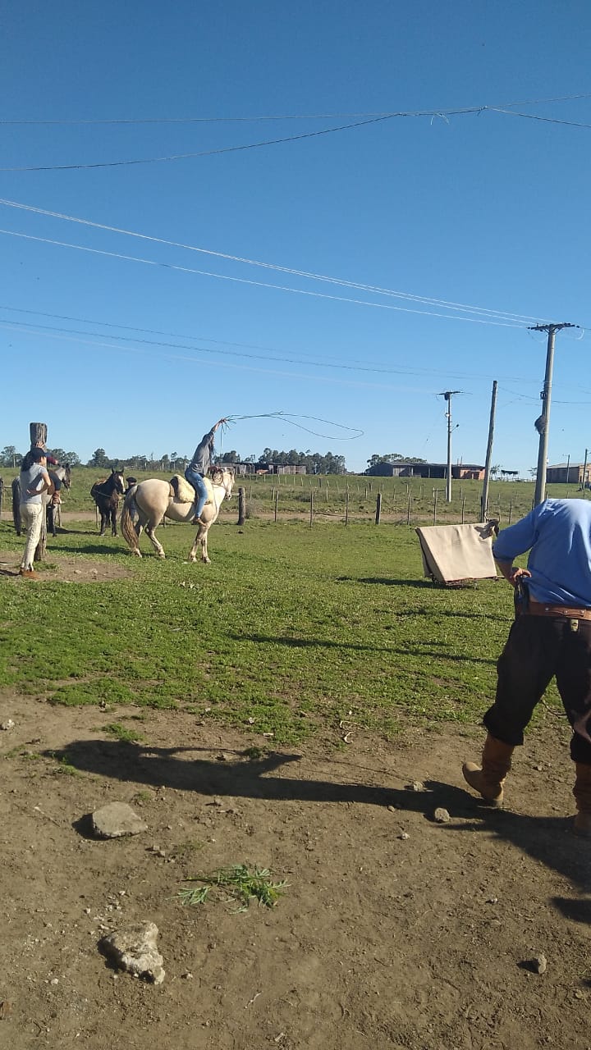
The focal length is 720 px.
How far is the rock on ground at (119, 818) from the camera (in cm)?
474.6
